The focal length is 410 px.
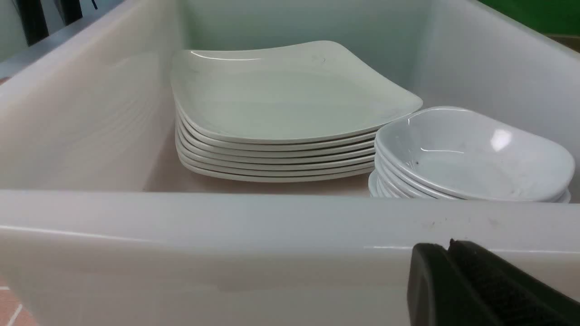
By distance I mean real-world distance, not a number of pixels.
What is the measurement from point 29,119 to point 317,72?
13.61 inches

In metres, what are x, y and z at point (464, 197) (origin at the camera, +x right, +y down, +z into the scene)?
(0.104, 0.018, 0.247)

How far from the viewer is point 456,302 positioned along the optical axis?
8.7cm

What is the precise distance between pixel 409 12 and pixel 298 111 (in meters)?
0.237

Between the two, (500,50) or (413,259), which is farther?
(500,50)

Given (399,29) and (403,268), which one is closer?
(403,268)

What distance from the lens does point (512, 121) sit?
0.366 meters

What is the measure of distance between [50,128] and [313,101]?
10.79 inches

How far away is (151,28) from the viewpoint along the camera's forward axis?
416mm

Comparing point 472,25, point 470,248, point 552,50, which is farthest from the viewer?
point 472,25

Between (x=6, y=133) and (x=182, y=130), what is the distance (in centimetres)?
17.2

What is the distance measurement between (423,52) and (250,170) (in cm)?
34.1

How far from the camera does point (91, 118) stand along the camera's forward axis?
28.7 centimetres

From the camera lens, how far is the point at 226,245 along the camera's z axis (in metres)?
0.132

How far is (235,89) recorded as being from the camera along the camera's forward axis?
0.463 meters

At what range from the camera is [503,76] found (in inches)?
15.12

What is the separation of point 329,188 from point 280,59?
216 mm

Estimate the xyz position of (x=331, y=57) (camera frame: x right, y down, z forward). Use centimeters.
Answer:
(5.1, -14.1, 51.8)

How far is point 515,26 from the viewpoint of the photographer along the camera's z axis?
38.3 cm

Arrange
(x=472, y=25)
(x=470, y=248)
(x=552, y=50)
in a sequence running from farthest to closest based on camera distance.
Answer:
(x=472, y=25) > (x=552, y=50) > (x=470, y=248)

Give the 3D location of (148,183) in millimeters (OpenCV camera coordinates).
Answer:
(-132, 14, 379)

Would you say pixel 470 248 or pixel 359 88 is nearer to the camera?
pixel 470 248

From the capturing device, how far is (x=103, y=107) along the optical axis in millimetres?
305
